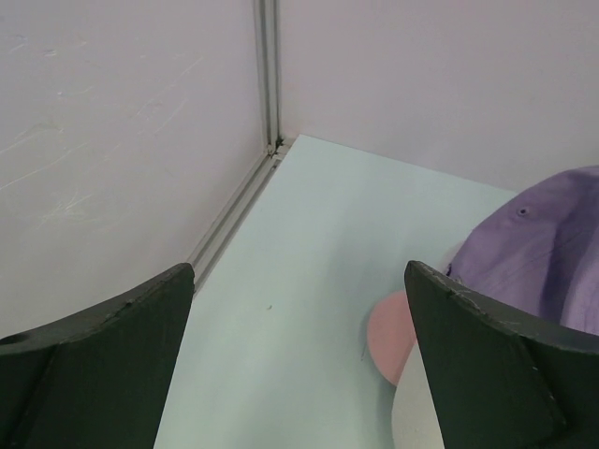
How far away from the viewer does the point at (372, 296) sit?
52.6cm

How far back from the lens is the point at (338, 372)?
45.9cm

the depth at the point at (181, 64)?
44.0cm

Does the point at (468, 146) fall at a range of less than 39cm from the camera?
No

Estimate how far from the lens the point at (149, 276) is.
51.8cm

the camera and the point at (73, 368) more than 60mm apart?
Yes

